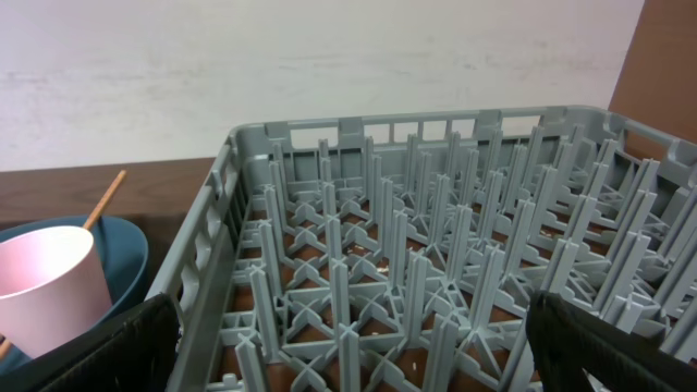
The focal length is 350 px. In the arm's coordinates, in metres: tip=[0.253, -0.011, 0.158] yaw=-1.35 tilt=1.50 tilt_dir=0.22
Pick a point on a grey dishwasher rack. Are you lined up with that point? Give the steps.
Grey dishwasher rack: pixel (437, 240)
Going straight down, the gripper lands: below the picture
Offset right in the picture ≈ 0.084 m
Offset up in the picture ≈ 0.225 m
Picture right, in the arm's axes = (cos(yaw), sin(yaw)) = (cos(-1.35), sin(-1.35)) = (0.219, -0.976)
Picture up, in the arm's axes = (-sin(yaw), cos(yaw)) = (0.976, 0.219)
Move = offset right × picture right + offset up × picture up = 0.084 × (0.219, -0.976) + 0.225 × (0.976, 0.219) = (0.238, -0.033) m
Target = tip + move = (0.253, -0.011) + (0.238, -0.033) = (0.491, -0.044) m
Distance to move = √(0.238² + (-0.033)²) = 0.240 m
Lined up (within 0.02 m)? 0.240 ≥ 0.02, so no
